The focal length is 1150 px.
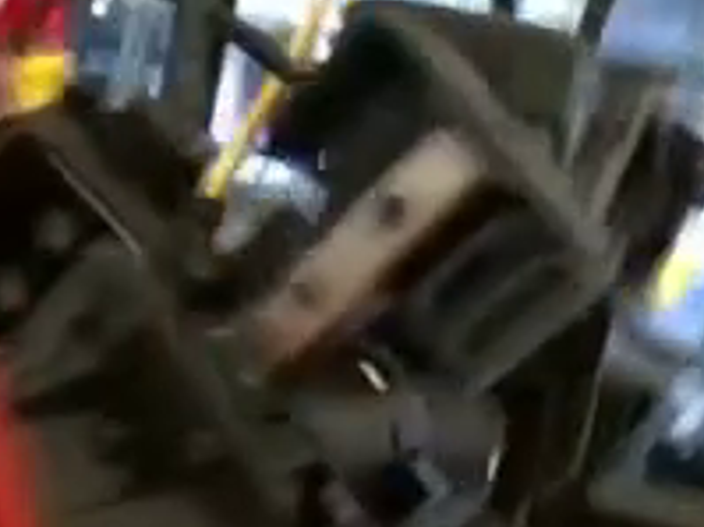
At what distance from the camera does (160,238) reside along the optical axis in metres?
0.225

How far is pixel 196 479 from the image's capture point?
0.584ft

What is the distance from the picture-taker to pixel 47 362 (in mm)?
181

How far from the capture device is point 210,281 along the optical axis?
0.207m

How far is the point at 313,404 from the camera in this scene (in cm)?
20.4

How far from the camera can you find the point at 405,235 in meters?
0.180

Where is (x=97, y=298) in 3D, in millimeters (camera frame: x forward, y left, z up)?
(189, 43, -6)

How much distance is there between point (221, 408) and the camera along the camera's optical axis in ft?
0.584

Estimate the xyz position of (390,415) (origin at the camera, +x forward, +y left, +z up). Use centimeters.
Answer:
(23.3, -0.7, -3.1)

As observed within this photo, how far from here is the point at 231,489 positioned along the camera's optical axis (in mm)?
175

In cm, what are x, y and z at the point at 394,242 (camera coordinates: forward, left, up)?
(18.1, -0.6, 0.3)

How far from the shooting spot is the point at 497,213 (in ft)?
0.610
